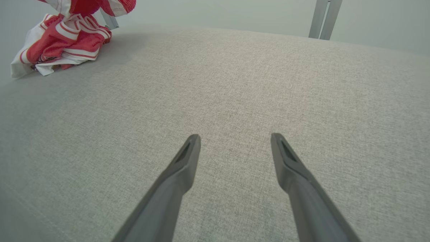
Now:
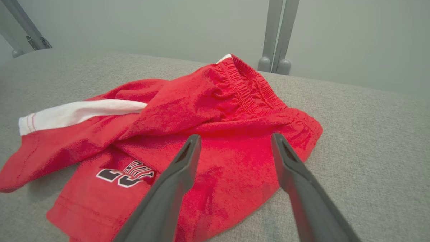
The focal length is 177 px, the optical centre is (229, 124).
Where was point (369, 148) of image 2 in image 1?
[412, 73]
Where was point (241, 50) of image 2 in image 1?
[289, 34]
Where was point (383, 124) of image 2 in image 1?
[423, 63]
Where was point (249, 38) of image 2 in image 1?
[298, 24]
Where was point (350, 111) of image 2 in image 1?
[395, 56]
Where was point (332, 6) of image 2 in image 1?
out of view
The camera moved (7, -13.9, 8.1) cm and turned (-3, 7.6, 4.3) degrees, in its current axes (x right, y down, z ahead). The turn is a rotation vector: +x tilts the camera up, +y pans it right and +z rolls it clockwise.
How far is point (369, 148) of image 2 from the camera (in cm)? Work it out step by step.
In image 1: (412, 73)
Lens distortion: too large to triangulate
Estimated depth ≈ 20.3 cm
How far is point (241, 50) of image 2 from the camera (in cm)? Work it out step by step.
In image 1: (289, 34)
Lens distortion: small
Corrected for the turn = (289, 34) rotated by (3, -7.6, -4.3) degrees = (258, 22)
Parallax in y = 22 - 50 = -28 px
Pixels from centre = 22 - 124 = -102 px
Depth = (focal length * move down - pixels from centre * move ahead) / parallax = (177 * (-13.9) - (-102) * 8.1) / (-28) = (-2460.3 - (-826.2)) / (-28) = -1634.1 / (-28) = 58.4 cm
